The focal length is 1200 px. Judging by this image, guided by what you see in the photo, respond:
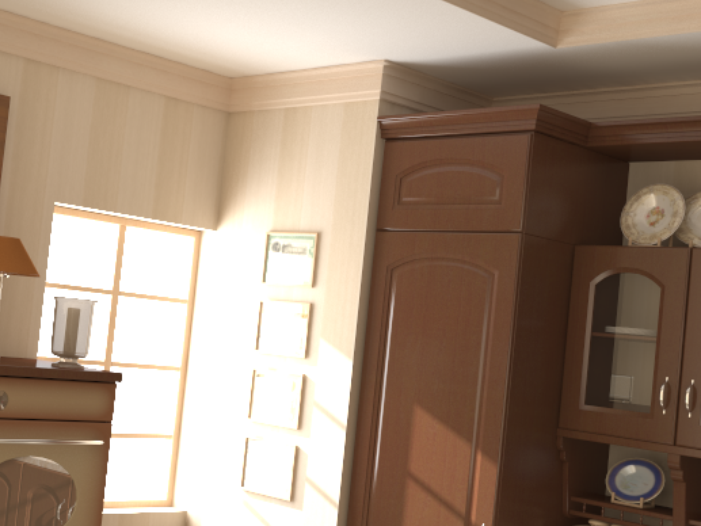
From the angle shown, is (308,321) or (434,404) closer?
(434,404)

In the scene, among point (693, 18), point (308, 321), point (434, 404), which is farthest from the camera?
point (308, 321)

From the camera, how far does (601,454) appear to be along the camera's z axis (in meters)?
4.15

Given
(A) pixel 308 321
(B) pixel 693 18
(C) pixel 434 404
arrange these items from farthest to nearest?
(A) pixel 308 321 > (C) pixel 434 404 > (B) pixel 693 18

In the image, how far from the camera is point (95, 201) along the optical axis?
168 inches

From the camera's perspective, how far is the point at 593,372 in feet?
12.9

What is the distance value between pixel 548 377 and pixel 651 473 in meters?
0.45

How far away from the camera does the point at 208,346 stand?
4.67 m

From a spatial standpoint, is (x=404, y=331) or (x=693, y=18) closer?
(x=693, y=18)

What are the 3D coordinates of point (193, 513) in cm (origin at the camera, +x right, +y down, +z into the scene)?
(-61, 97, 462)

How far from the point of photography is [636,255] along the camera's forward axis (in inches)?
152

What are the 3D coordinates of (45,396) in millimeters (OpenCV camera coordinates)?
(-924, 405, 3578)

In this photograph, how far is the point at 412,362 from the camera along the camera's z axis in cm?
404

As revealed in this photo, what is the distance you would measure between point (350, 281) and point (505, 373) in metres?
0.70

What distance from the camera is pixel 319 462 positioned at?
13.8ft

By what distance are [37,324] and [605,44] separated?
2.09 m

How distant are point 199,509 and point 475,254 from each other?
154 centimetres

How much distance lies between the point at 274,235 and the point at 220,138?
50cm

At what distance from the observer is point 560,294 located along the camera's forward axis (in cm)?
398

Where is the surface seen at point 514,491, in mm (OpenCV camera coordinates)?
(509, 715, 3818)

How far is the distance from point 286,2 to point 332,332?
123cm

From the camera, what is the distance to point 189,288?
4.74 metres

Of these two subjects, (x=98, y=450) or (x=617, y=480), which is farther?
(x=617, y=480)
